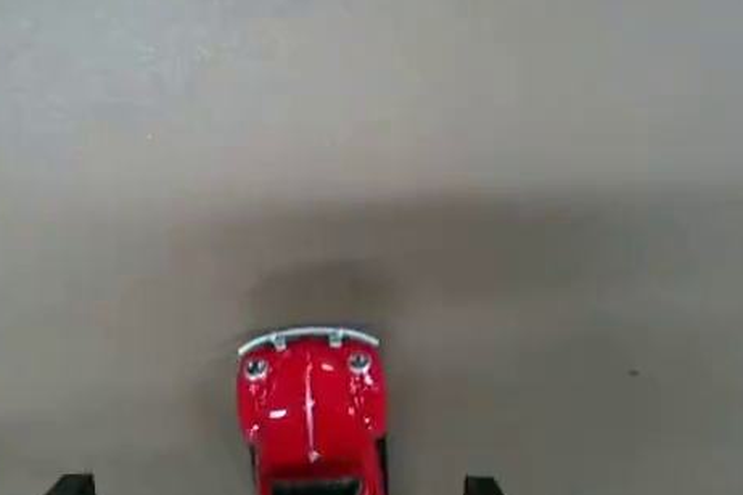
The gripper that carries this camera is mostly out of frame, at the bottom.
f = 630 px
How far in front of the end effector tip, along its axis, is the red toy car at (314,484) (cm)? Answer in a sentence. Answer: The along-axis distance from the fingertips to the red toy car at (314,484) works out to 1.9 cm.
